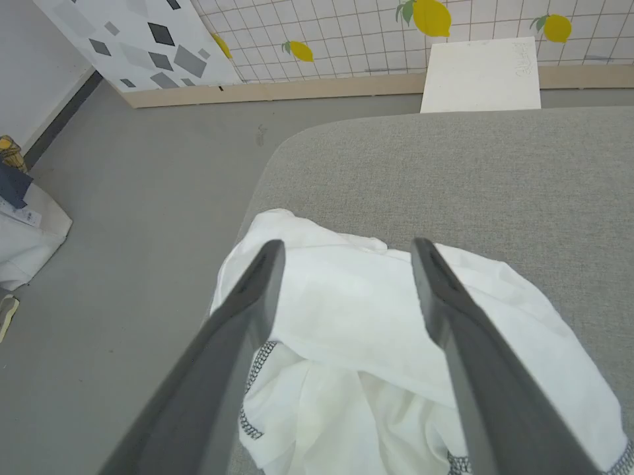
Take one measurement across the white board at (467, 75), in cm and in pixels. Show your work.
Physical size ≈ 21.9 cm
Endpoints: (426, 78), (537, 72)
Size in the image = √((537 − 426)² + (78 − 72)²) = 111 px
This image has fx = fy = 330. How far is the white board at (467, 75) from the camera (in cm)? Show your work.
Depth = focal length × physical size ÷ size in the image = 330 × 21.9 ÷ 111 = 65.1 cm
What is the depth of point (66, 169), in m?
1.251
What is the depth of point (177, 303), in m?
0.792
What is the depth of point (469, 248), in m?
0.269
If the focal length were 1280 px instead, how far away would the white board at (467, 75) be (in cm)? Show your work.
Depth = focal length × physical size ÷ size in the image = 1280 × 21.9 ÷ 111 = 252.5 cm
